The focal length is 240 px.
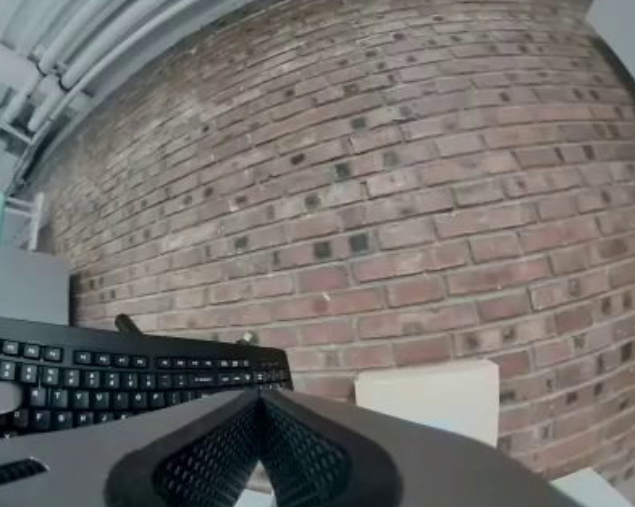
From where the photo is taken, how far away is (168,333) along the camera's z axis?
0.58 metres

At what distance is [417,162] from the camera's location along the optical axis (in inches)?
21.16

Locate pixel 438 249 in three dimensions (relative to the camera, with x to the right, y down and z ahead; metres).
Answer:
(0.248, -0.010, 0.495)

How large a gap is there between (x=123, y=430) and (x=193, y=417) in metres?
0.03

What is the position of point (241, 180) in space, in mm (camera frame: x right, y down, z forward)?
(-198, -201, 622)

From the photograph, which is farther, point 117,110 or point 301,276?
point 117,110

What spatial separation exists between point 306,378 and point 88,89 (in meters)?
2.10

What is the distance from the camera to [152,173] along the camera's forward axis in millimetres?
712

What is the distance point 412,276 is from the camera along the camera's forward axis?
495 mm

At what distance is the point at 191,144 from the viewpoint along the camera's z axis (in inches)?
27.32

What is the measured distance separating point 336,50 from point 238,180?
0.51 m

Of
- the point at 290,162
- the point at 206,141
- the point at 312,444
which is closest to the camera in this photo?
the point at 312,444

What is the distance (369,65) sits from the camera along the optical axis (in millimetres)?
614

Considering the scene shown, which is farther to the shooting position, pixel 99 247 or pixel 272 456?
pixel 99 247

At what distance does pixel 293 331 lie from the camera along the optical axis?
1.702ft

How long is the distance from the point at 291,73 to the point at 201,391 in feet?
2.74

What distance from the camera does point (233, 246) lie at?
1.930ft

